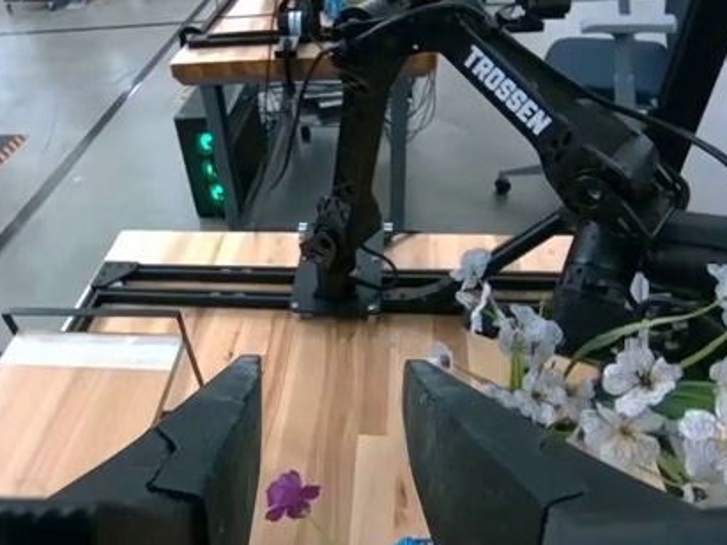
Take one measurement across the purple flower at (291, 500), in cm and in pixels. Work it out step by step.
Real size ~ 2.8 cm
Edges: (270, 488), (308, 511)
Size in the image = sqrt((308 - 270)**2 + (511 - 488)**2) = 44 px
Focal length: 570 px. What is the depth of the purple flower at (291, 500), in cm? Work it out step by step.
Depth = focal length * real size / size in the image = 570 * 2.8 / 44 = 36.3 cm
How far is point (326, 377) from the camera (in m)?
0.74
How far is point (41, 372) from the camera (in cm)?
58.8
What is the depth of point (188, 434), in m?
0.07
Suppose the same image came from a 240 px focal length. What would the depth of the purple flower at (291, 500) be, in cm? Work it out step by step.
Depth = focal length * real size / size in the image = 240 * 2.8 / 44 = 15.3 cm
